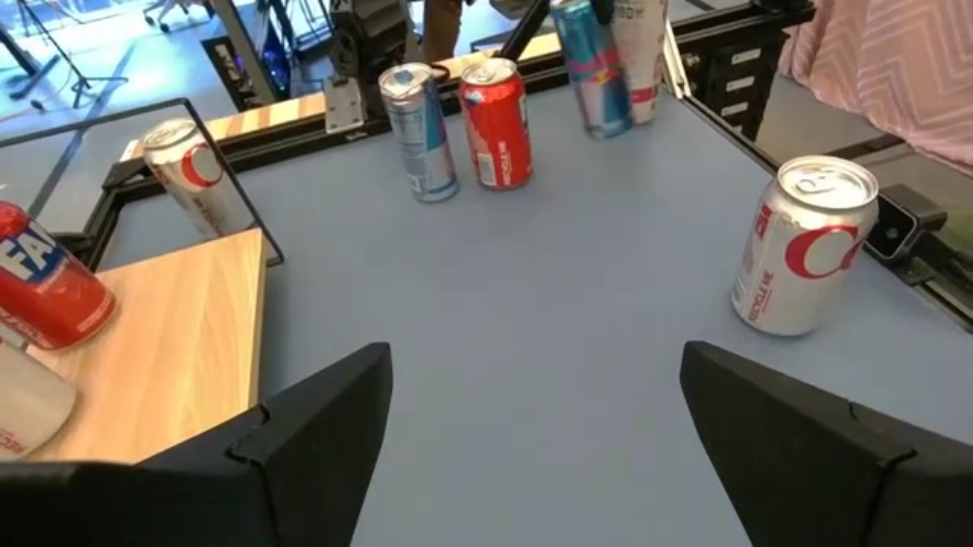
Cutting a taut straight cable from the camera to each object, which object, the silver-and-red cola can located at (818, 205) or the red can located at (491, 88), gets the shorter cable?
The silver-and-red cola can
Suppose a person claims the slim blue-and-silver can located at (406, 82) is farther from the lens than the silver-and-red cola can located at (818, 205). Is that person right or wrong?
Right
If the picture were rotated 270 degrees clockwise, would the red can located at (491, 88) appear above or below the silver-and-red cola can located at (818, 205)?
Below
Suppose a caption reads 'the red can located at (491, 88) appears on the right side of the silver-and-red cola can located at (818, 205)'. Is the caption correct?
No
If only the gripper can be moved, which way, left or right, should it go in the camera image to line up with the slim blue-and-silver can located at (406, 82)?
Left
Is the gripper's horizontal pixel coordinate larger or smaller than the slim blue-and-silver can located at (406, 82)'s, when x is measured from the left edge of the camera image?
Larger
